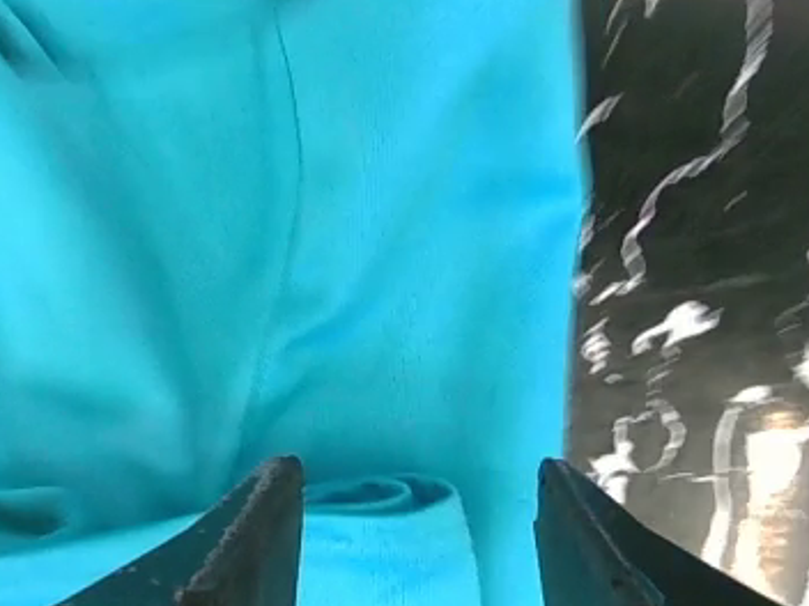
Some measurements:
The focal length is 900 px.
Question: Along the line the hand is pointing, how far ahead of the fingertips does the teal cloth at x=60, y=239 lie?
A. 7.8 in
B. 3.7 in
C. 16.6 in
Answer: B. 3.7 in

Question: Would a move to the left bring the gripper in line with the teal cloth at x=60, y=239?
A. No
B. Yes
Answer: B. Yes

